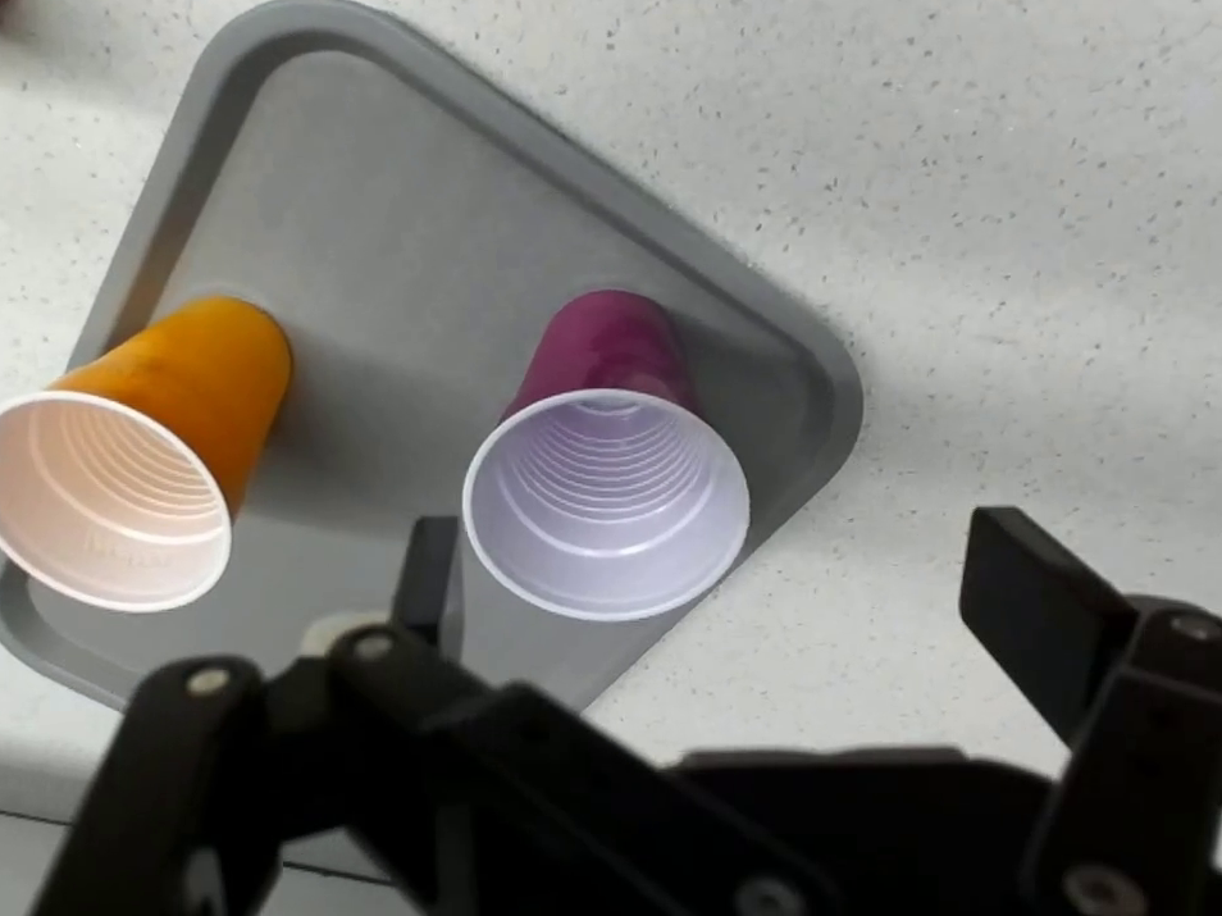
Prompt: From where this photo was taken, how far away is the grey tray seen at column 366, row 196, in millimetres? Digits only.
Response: 377

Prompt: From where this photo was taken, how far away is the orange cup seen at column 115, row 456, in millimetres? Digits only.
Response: 373

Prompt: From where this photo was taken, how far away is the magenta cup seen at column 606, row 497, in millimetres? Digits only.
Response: 366

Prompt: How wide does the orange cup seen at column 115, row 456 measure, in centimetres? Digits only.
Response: 11.4

